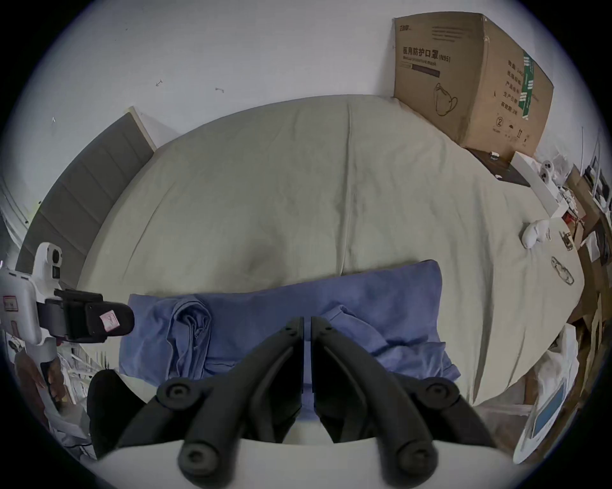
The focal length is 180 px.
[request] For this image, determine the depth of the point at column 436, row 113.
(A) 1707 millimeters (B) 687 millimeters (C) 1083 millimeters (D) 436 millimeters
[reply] D
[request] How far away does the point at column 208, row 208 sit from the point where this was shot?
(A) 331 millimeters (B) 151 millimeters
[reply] A
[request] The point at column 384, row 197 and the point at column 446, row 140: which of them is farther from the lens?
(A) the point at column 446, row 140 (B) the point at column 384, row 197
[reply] A
